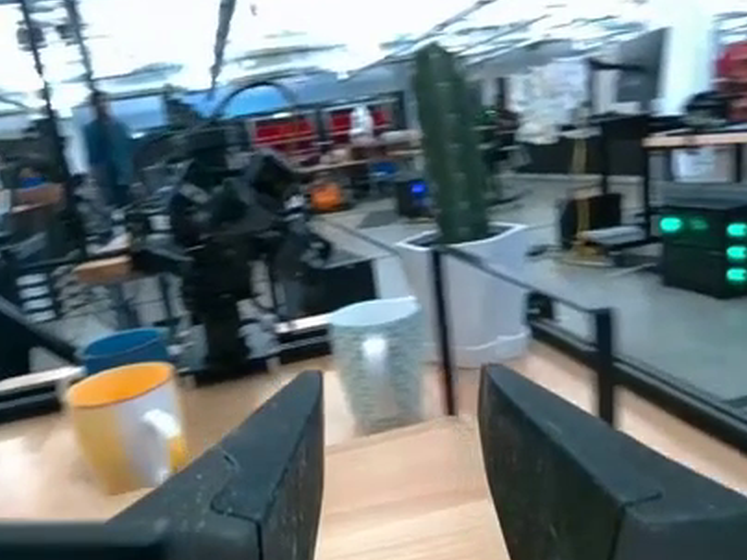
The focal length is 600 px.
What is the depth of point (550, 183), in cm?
528.3
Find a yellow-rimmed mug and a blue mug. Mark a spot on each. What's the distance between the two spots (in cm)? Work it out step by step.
Yellow-rimmed mug: at (124, 401), depth ≈ 46.7 cm
Blue mug: at (137, 346), depth ≈ 66.4 cm
Difference in the image plane ≈ 6.3 cm
Depth difference = 66.4 - 46.7 = 19.7 cm
Distance = sqrt(difference in the image plane^2 + depth difference^2) = sqrt(6.3^2 + 19.7^2) = 20.7 cm
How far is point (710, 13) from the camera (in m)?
4.273
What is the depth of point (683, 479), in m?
0.065
